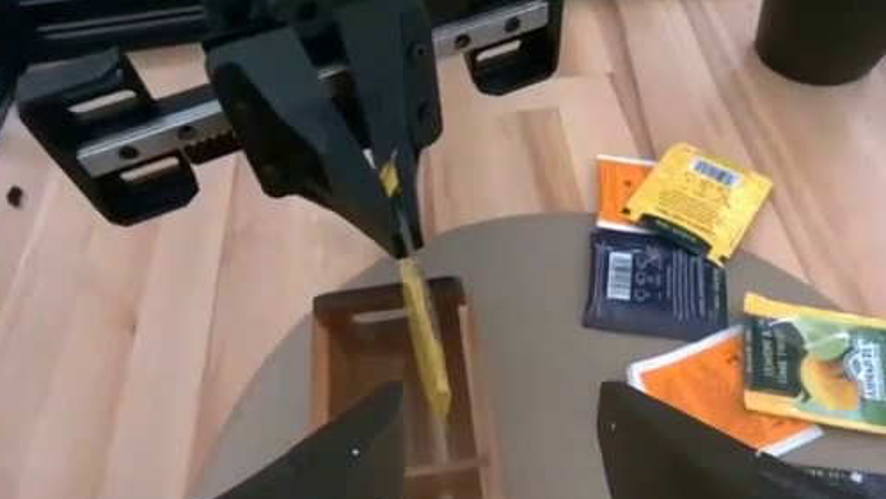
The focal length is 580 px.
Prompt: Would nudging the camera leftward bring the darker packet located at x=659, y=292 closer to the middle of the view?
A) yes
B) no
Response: B)

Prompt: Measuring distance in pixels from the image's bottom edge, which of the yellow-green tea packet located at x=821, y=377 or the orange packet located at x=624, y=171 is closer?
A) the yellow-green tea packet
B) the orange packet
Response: A)

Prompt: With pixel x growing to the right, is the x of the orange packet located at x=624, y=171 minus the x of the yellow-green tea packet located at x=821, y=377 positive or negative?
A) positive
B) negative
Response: B)

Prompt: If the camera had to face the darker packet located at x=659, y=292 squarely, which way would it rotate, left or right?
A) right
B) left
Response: A)

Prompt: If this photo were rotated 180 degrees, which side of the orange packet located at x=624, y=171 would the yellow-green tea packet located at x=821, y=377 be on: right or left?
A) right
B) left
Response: B)

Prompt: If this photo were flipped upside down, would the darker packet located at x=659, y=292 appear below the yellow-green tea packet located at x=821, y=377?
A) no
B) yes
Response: B)

